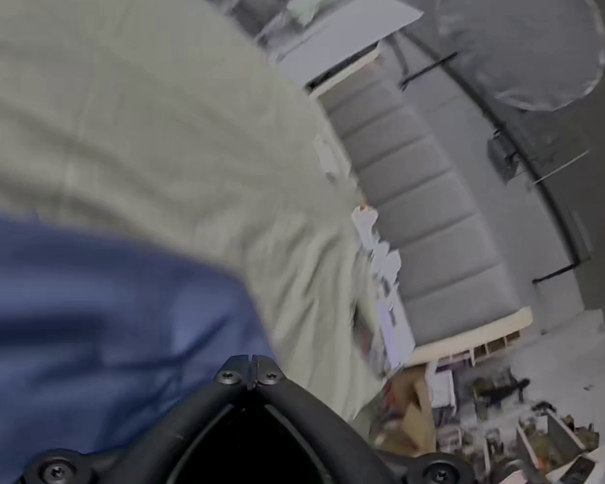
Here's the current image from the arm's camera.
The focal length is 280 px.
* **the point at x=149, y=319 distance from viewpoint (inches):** 5
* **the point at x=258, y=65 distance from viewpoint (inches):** 24
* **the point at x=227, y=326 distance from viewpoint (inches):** 7
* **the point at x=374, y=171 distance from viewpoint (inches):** 37
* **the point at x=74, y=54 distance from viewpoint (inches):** 6
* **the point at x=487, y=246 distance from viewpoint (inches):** 29
